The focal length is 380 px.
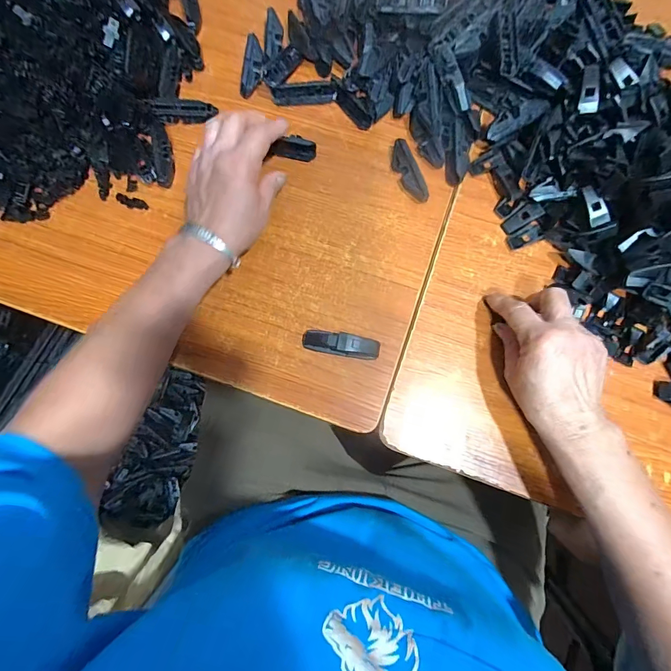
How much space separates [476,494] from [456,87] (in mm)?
468

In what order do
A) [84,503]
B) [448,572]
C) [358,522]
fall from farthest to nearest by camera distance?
[358,522]
[448,572]
[84,503]

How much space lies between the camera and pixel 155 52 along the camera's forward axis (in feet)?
1.411

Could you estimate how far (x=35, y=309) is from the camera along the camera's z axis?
401 mm

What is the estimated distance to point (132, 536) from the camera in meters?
0.845

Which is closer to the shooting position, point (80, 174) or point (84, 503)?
point (84, 503)

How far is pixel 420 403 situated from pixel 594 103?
34.6 cm

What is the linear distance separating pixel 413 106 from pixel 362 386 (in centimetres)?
31.6

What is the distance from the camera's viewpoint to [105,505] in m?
0.853

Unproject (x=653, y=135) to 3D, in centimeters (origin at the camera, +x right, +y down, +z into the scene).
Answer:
(29.5, -18.5, 35.2)

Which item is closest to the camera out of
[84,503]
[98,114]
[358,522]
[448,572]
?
[84,503]

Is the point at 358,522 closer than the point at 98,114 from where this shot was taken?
Yes

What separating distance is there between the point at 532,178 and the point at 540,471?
0.298m

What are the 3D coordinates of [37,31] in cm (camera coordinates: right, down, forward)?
(-29.7, -30.4, 37.9)

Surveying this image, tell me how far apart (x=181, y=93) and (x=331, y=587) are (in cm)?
53.1

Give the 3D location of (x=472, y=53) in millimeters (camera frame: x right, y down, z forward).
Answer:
(155, -319, 430)

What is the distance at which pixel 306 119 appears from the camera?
44.5 cm

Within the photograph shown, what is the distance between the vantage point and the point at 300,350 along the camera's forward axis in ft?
1.277

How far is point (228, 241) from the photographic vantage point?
34.2 centimetres

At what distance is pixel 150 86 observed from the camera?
418 mm

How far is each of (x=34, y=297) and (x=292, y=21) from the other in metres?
0.438

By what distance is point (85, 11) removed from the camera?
38.7 centimetres

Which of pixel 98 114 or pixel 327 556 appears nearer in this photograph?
pixel 327 556
